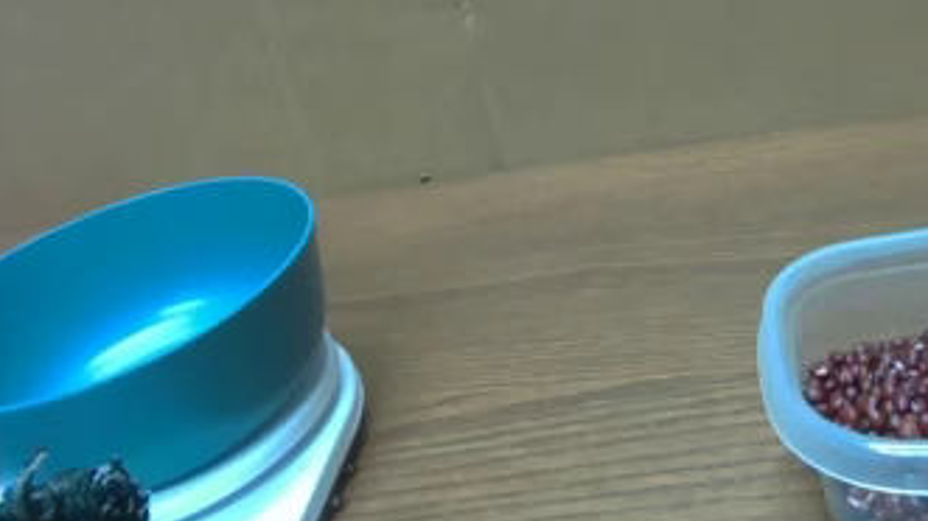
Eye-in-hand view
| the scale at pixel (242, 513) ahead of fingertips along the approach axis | 7 in |
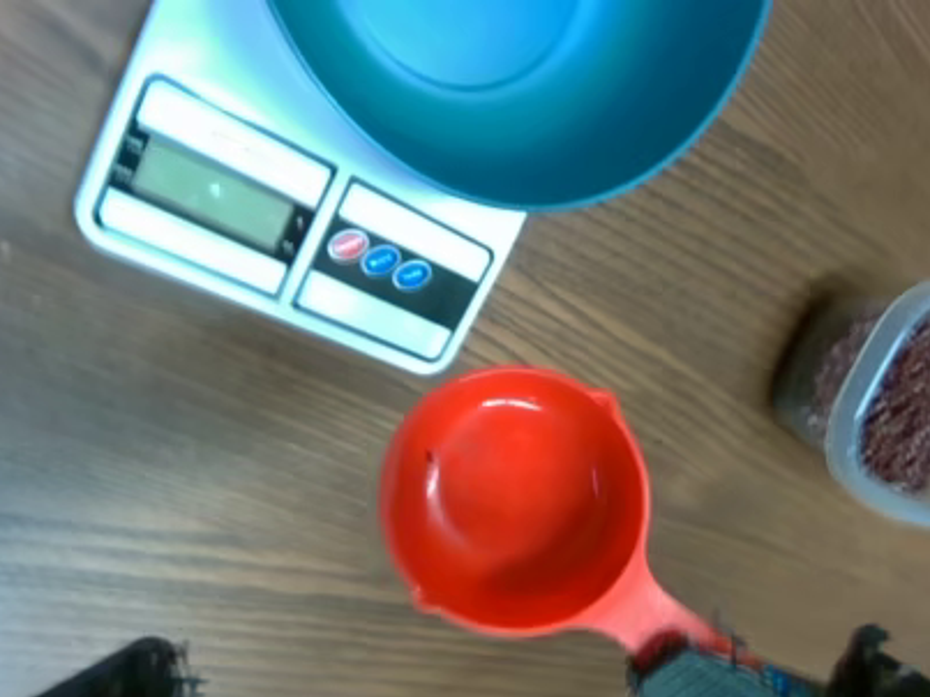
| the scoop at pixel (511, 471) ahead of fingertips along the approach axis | 3 in |
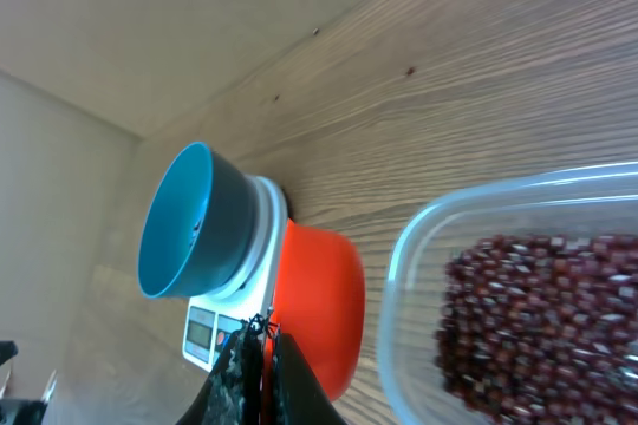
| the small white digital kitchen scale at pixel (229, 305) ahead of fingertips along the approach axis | 10 in |
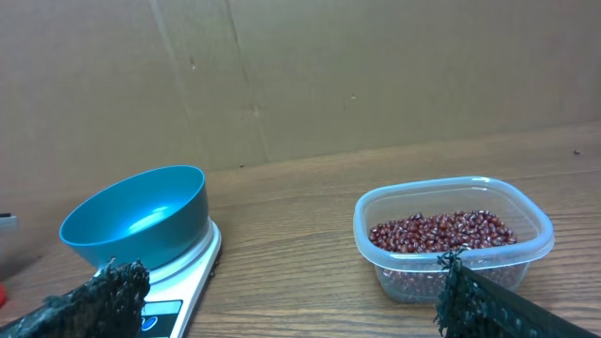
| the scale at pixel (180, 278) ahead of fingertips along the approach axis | 7 in |
